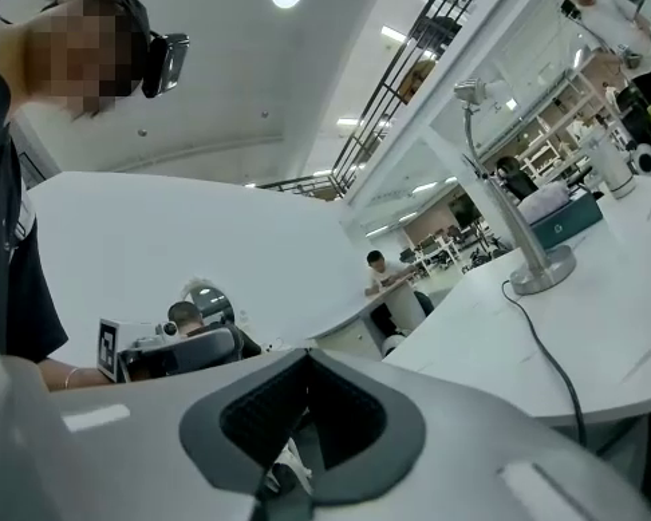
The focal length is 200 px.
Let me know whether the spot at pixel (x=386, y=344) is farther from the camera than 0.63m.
Yes
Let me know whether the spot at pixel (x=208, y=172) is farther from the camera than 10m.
No
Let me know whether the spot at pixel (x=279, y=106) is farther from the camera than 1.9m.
Yes
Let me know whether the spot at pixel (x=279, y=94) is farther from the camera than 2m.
Yes
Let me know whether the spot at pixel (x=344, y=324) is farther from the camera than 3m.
No
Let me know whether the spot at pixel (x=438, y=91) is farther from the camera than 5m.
No
